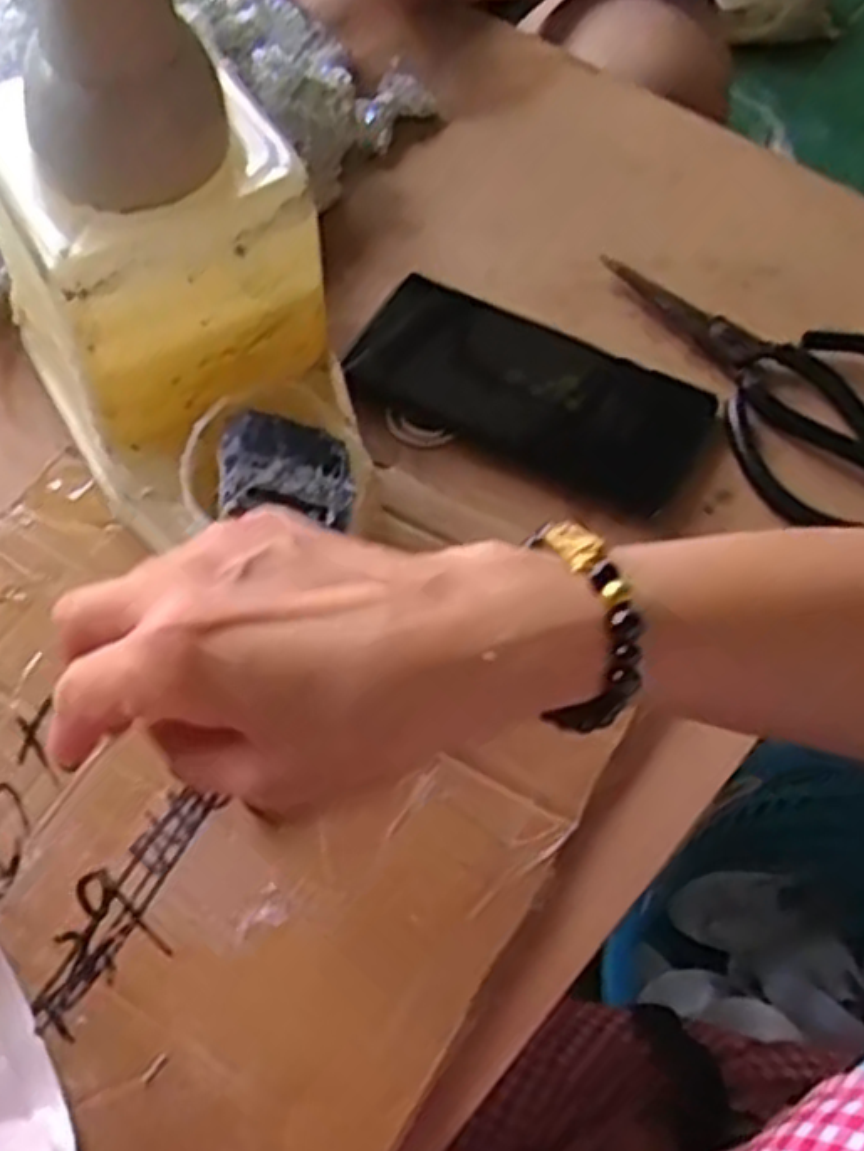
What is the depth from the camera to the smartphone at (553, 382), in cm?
48.0
